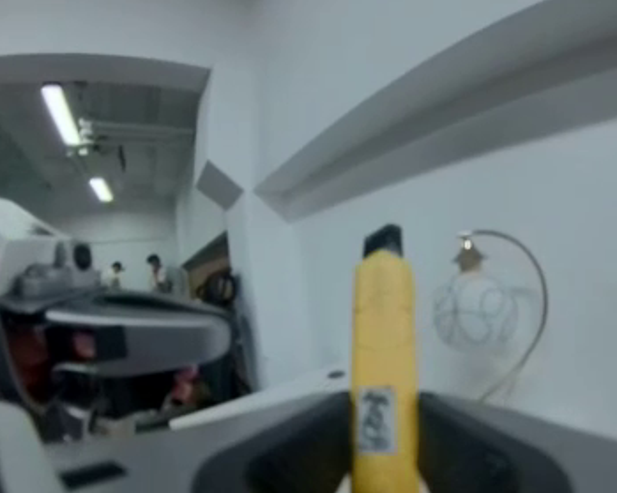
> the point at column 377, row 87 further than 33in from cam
no
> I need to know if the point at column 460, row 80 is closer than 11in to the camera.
no
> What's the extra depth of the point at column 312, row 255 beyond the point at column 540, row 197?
about 27.7in
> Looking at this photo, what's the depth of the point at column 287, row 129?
about 32.8in
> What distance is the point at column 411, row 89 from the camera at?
about 18.5in
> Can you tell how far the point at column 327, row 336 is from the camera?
about 39.6in
